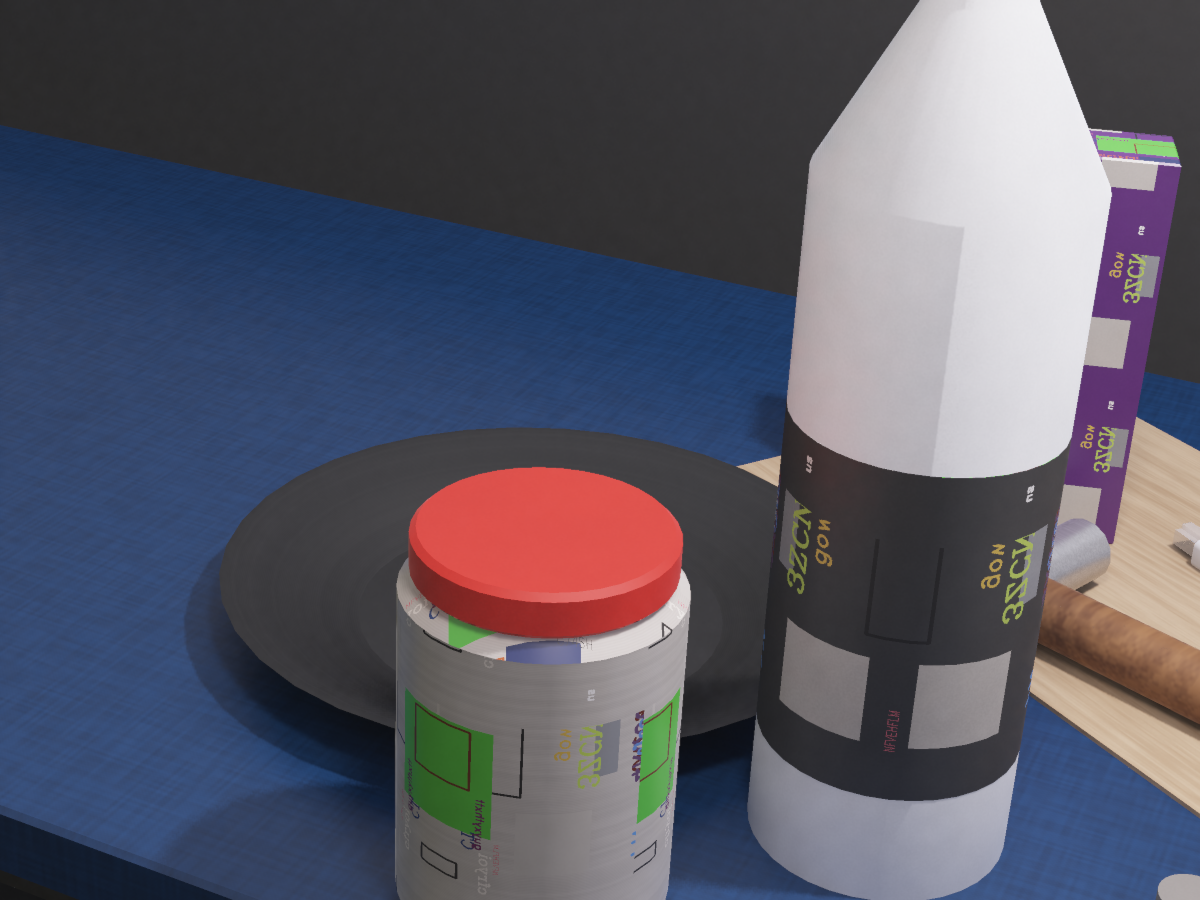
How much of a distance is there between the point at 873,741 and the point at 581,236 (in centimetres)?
72.1

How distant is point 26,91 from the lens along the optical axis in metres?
1.48

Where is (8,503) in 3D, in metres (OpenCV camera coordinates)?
(-0.253, 0.023, 0.885)

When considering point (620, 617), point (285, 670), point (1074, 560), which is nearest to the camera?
point (620, 617)

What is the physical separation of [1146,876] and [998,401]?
0.643 feet

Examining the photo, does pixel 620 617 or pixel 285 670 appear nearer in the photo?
pixel 620 617

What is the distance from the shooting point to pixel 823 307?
60.5cm

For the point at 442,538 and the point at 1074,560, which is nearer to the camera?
the point at 442,538

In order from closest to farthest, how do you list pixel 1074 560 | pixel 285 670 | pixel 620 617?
pixel 620 617, pixel 285 670, pixel 1074 560

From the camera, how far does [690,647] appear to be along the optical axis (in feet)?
2.62

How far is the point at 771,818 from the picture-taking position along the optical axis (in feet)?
2.25

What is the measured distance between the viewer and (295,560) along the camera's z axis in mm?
824

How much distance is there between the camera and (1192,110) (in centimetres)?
112.6

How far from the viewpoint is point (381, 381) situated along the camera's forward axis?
1.01m

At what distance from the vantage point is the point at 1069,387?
610 mm

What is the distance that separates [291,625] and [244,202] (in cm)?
51.0

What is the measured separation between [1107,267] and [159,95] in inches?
31.25

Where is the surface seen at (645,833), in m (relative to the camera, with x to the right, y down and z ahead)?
(0.014, 0.116, 0.625)

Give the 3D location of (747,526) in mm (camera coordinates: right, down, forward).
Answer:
(62, 32, 866)

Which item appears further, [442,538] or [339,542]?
[339,542]

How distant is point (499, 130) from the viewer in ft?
4.33

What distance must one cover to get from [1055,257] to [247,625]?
0.34 m

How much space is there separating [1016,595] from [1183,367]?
1.957 feet
